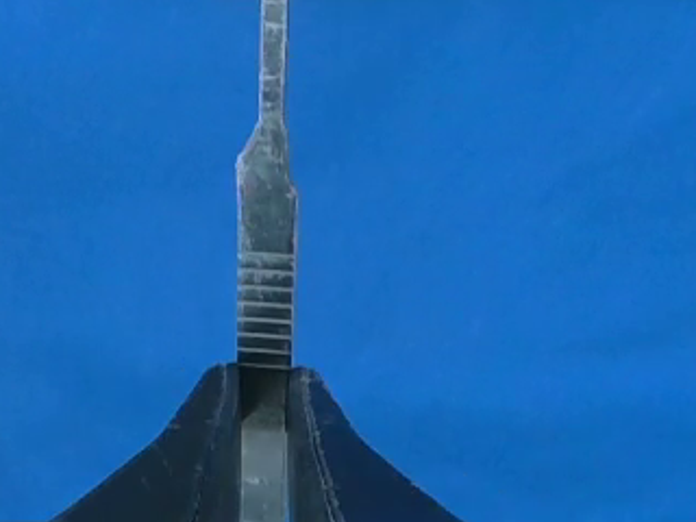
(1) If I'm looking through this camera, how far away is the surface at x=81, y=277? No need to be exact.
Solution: Approximately 12 inches.
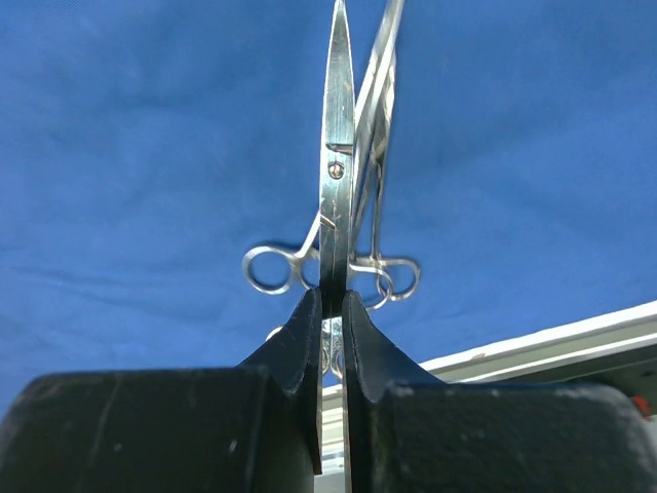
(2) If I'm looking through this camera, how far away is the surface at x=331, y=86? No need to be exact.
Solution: Approximately 4 inches.
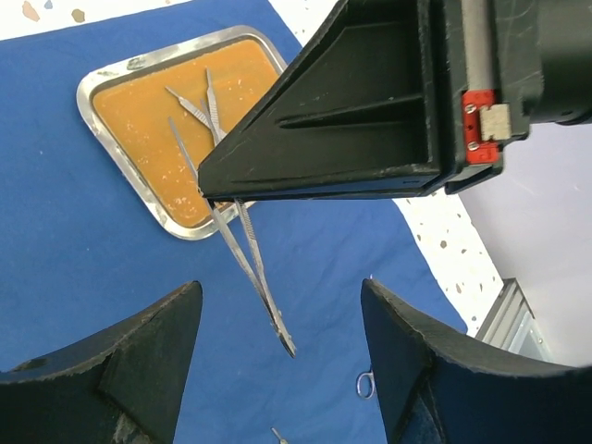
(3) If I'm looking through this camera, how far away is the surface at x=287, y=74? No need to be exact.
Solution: Approximately 5 inches.
